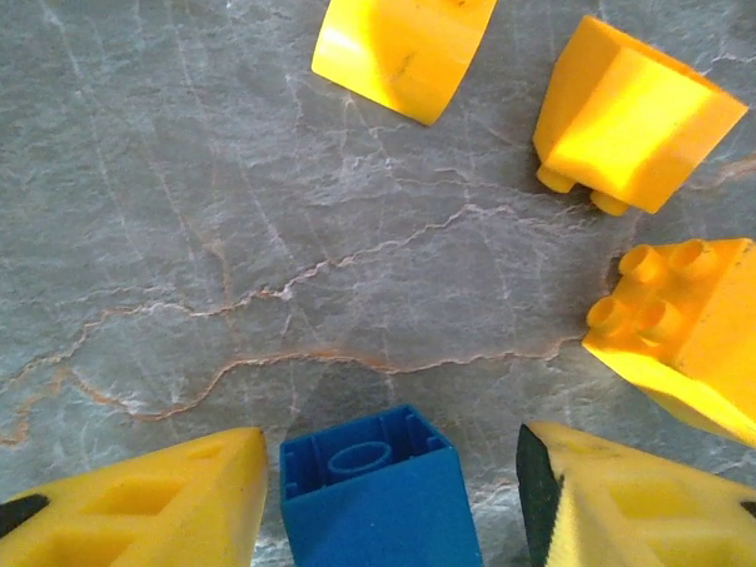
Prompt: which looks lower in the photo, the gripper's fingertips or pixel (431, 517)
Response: pixel (431, 517)

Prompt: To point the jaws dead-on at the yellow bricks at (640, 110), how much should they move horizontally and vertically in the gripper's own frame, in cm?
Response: right by 5.2, up by 5.7

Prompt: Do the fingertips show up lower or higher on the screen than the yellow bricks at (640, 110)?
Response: lower

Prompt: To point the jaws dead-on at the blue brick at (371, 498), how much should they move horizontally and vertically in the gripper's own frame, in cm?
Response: left by 0.3, down by 0.4

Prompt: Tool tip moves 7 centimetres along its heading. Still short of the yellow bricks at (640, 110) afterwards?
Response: nope

